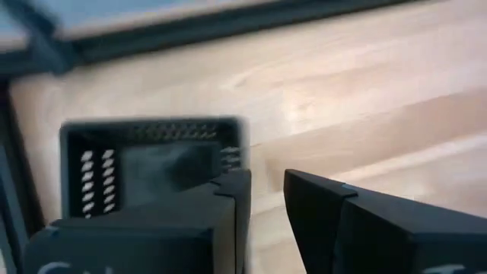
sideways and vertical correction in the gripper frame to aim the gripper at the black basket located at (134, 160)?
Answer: Left: 11.1 cm; down: 3.9 cm.
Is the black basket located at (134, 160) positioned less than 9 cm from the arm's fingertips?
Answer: Nope.
